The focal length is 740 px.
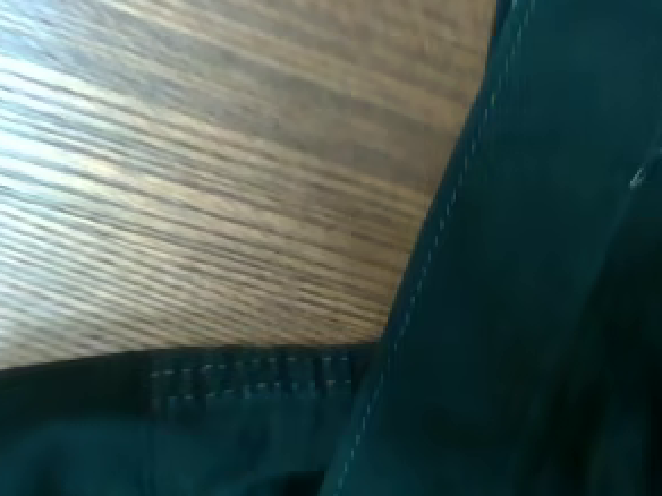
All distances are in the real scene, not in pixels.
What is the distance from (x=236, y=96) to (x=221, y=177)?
17 mm

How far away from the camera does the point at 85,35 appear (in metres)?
0.15

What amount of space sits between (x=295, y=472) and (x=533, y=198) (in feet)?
0.26

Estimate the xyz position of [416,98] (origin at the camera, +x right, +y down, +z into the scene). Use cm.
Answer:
(1.9, -3.2, 16.3)

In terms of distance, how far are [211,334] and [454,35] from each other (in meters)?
0.08

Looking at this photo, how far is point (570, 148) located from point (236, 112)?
0.07m

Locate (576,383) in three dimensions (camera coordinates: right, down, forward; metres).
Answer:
(0.057, 0.031, 0.166)

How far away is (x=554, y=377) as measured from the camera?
0.17 m

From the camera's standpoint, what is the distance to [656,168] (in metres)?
0.17

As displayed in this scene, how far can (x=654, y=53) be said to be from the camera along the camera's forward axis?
16.4cm

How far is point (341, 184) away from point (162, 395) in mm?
59

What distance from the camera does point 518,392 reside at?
16.4 cm

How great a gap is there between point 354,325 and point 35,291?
68mm

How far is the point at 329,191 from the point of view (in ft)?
0.53

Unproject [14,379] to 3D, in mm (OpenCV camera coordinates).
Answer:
(-66, 27, 153)

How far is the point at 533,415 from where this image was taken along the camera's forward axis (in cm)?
16.4

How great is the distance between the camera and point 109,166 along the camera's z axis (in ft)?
0.51

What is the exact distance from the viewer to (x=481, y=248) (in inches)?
6.37
